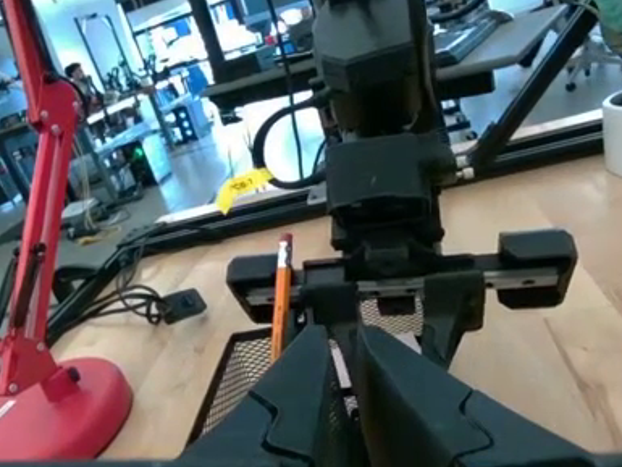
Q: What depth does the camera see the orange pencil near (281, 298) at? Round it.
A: 26 cm
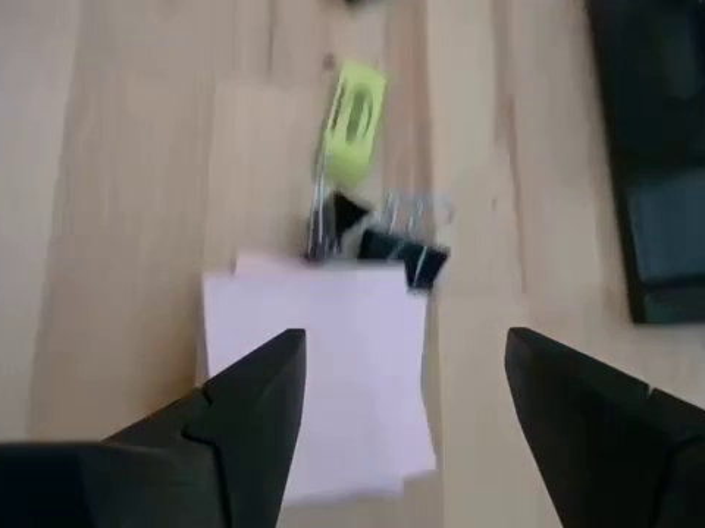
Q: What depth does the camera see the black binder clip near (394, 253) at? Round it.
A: 19 cm
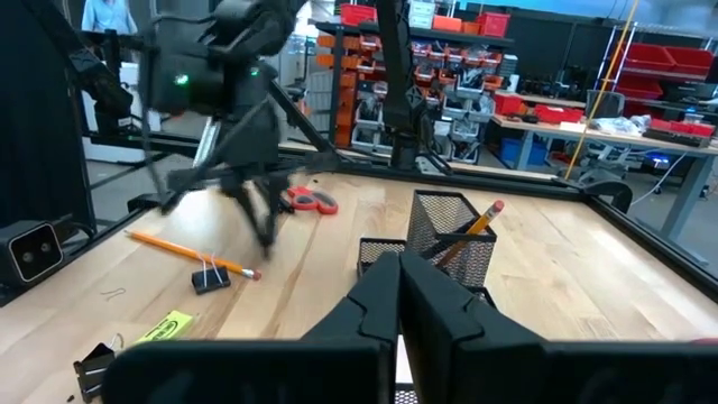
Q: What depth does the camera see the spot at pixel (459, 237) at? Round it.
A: 30 cm
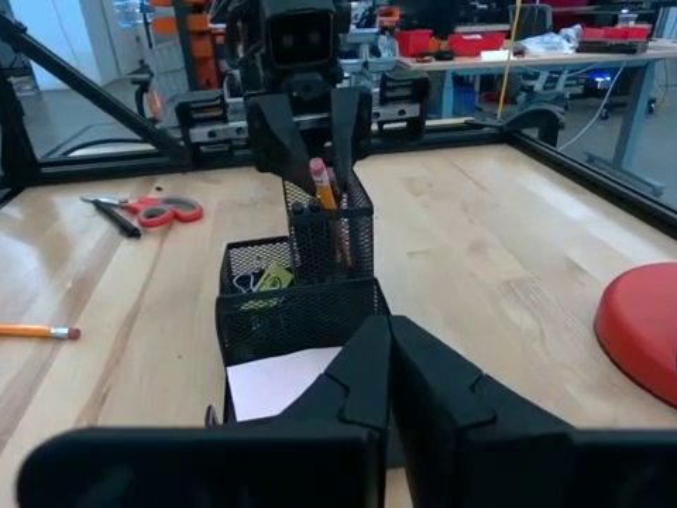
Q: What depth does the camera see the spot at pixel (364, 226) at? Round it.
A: 28 cm
